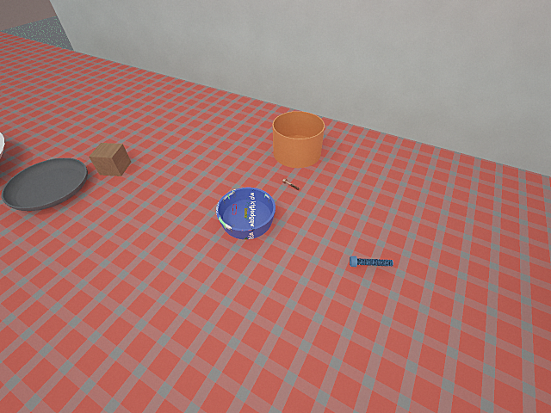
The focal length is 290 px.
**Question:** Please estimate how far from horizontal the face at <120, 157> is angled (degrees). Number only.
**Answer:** 90

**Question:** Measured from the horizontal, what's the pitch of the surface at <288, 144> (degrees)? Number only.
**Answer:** 90

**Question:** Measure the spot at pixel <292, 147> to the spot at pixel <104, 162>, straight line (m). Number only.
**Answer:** 0.210

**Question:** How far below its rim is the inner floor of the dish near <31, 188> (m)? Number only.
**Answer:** 0.009

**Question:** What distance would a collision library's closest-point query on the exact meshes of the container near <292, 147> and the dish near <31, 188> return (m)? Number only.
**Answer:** 0.212

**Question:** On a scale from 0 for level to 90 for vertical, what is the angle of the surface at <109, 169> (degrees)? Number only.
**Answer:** 90

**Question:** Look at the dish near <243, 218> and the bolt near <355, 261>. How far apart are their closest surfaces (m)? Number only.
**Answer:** 0.077

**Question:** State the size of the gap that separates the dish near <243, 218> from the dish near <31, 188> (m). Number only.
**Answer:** 0.157

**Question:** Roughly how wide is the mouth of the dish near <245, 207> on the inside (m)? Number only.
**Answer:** 0.052

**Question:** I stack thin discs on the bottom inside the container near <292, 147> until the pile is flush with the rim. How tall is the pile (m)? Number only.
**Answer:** 0.033

